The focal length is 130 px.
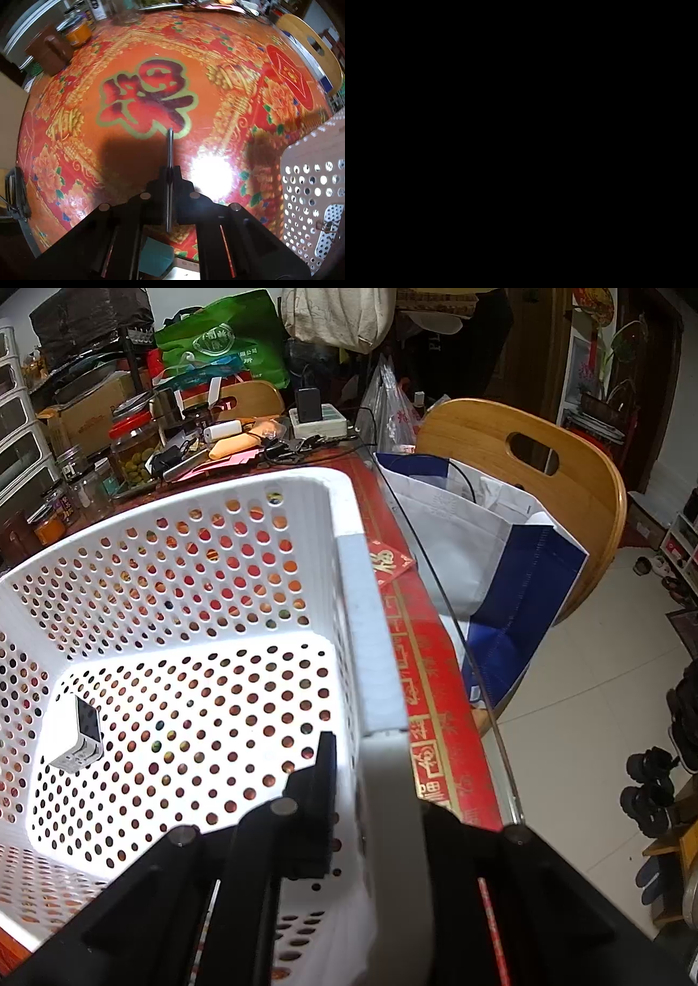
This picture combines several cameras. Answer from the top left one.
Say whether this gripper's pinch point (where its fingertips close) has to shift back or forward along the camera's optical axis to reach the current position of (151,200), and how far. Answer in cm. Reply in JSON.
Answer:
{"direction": "back", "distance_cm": 6.1}

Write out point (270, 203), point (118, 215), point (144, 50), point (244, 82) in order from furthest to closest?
point (144, 50)
point (244, 82)
point (270, 203)
point (118, 215)

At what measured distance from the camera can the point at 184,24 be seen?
0.21 metres

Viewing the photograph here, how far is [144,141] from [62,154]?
0.443 ft

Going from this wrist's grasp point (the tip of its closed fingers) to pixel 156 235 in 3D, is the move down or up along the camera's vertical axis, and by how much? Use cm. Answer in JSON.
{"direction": "down", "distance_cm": 8.3}

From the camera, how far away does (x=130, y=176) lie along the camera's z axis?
14.2 cm

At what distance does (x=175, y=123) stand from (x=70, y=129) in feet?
0.51

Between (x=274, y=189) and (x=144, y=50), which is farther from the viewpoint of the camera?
(x=144, y=50)

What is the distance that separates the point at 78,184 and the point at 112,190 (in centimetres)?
5.6

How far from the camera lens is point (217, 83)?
16.6cm

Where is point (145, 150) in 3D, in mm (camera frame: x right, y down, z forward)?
(-26, 17, 148)

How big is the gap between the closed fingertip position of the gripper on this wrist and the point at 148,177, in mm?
27

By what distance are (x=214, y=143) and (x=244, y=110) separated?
6.4cm

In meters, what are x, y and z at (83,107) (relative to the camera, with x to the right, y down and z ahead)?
(-0.130, -0.043, 0.169)

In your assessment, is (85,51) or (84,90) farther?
(85,51)

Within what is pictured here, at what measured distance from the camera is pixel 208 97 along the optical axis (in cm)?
16.1

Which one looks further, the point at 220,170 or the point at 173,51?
the point at 173,51

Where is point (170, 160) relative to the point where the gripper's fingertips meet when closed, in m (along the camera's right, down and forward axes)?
(0.002, -0.008, 0.009)

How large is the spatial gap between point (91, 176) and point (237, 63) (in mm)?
276

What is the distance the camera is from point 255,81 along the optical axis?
0.17 metres

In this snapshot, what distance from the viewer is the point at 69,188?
139 millimetres

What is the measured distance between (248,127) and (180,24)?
0.819 ft

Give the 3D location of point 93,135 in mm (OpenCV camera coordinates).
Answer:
(-100, 0, 156)

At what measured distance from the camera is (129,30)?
213 millimetres

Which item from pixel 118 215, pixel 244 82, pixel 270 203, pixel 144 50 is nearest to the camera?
pixel 118 215

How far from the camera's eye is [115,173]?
0.469ft

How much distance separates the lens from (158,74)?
17.4 centimetres
